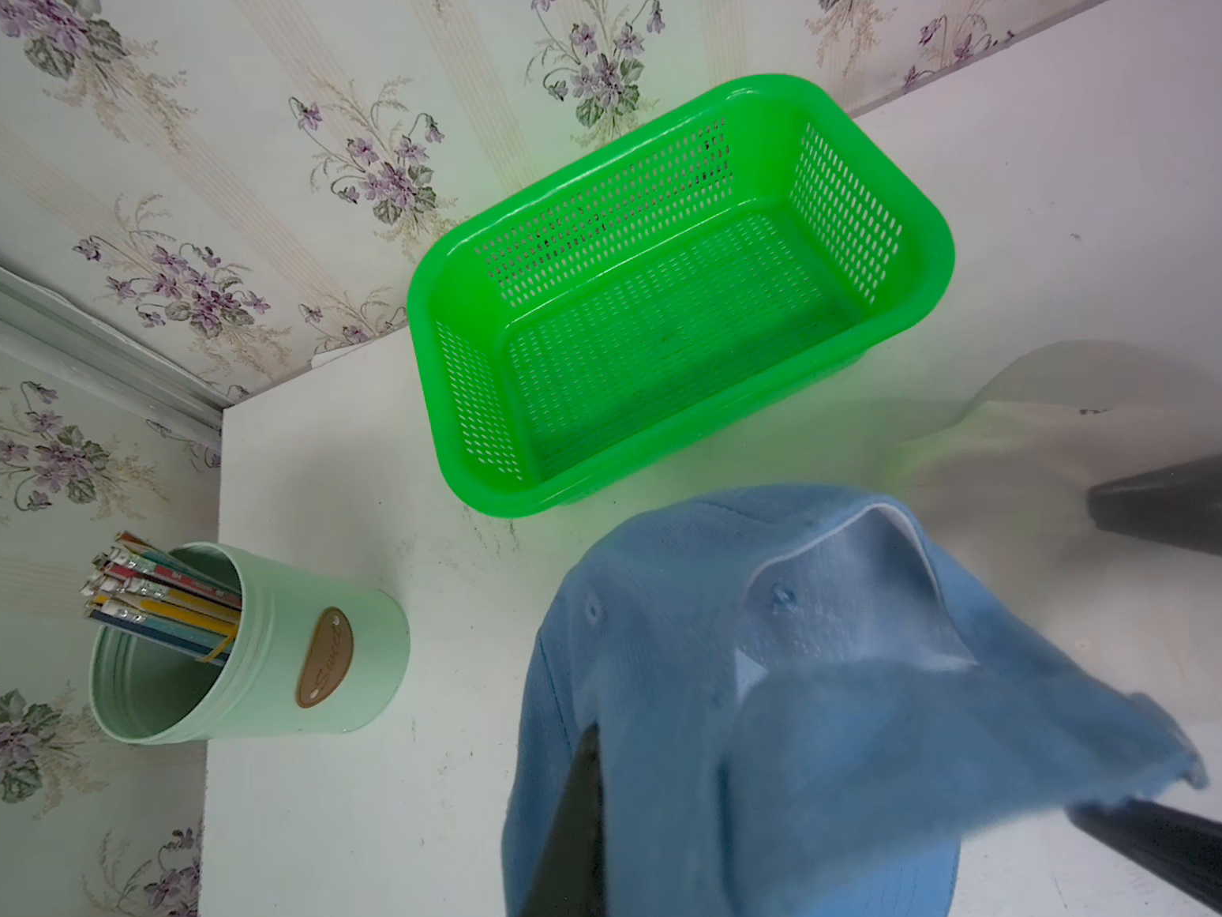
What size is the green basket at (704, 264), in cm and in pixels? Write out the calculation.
Real span ≈ 37.3 cm
Edges: (427, 406), (896, 168)
Span in pixels = sqrt((896 - 427)^2 + (406 - 168)^2) = 526 px
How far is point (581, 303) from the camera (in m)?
0.52
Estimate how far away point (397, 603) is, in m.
0.45
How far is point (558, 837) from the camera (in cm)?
6.9
